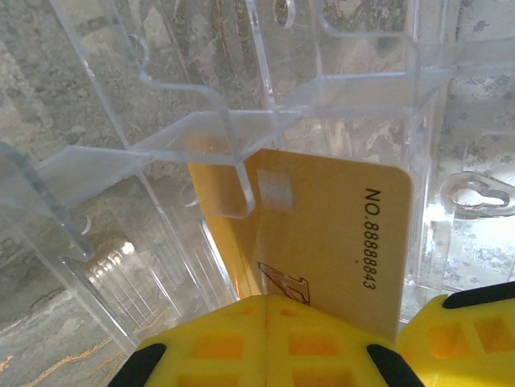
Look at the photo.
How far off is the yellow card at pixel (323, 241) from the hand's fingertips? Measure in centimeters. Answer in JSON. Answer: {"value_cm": 3.6}
